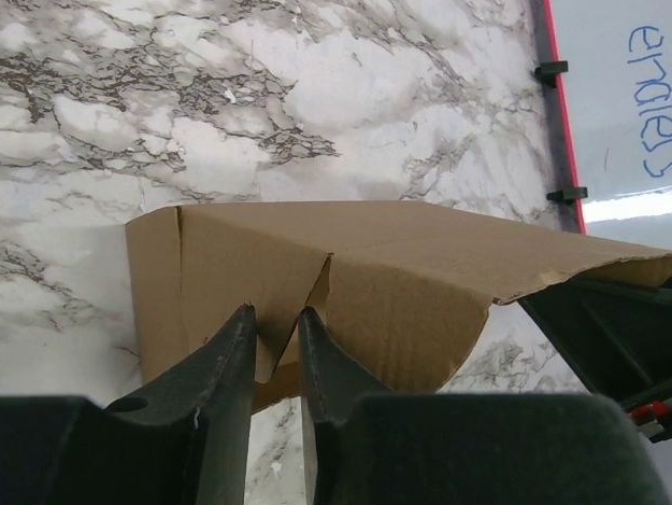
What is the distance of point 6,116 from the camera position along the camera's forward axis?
0.626ft

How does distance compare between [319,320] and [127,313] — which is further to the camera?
[127,313]

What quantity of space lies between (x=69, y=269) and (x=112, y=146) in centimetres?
6.4

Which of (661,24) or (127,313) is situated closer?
(127,313)

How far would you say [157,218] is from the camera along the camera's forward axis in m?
0.198

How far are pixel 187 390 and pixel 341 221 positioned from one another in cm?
11.3

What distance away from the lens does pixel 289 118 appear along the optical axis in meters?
0.306

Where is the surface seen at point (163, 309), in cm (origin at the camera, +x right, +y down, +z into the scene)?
(-7.6, 2.5, 20.0)

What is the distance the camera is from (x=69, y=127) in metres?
0.209

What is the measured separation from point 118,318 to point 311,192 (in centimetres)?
14.9

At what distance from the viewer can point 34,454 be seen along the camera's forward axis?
0.098 feet

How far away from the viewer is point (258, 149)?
28.5 cm

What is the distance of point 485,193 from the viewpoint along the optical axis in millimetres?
479

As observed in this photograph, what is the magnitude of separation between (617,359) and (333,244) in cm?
18.2

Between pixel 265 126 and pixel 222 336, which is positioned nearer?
pixel 222 336

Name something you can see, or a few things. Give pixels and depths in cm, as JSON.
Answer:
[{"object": "box", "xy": [354, 272], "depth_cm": 12.4}]

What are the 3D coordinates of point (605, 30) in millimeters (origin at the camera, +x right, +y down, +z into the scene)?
(320, -264, 579)

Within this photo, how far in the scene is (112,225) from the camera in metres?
0.219
